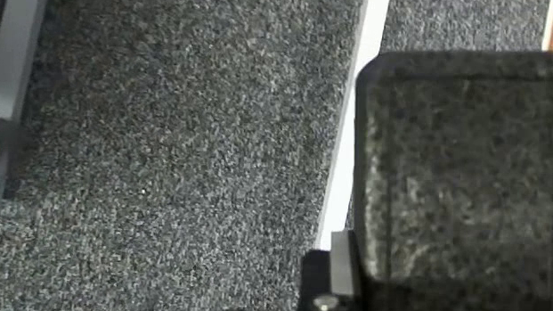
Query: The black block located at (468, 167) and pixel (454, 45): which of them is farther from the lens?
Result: pixel (454, 45)
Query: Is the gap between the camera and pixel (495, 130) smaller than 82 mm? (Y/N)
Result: N
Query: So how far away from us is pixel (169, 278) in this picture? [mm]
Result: 945 mm
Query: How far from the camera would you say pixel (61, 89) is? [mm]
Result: 938 mm
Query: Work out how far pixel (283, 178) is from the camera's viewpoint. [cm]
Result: 96.8 cm
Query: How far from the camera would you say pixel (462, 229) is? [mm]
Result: 145 mm
